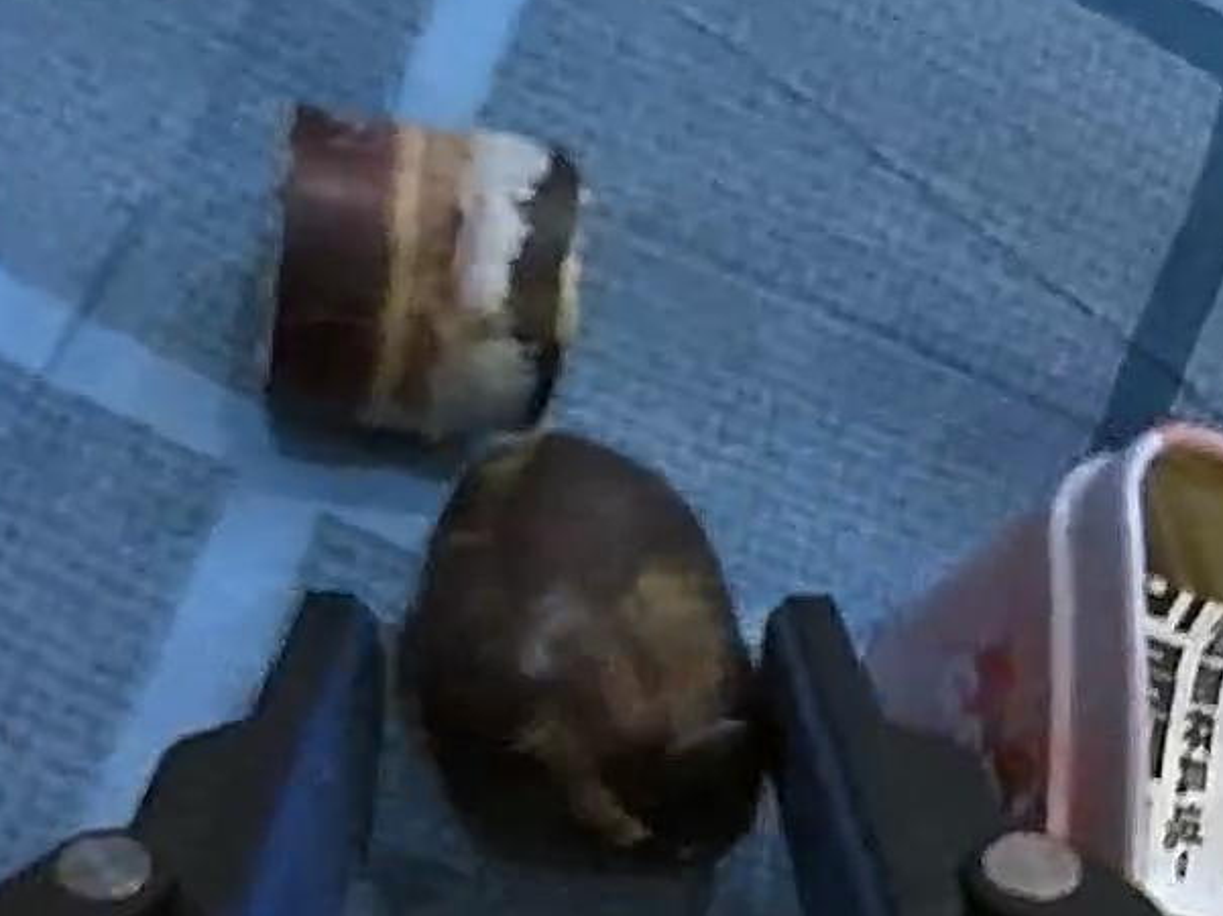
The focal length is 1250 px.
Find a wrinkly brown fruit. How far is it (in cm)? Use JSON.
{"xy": [572, 660], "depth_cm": 10.1}
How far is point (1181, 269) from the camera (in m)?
0.158
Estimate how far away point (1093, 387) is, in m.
0.161
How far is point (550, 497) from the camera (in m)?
0.112
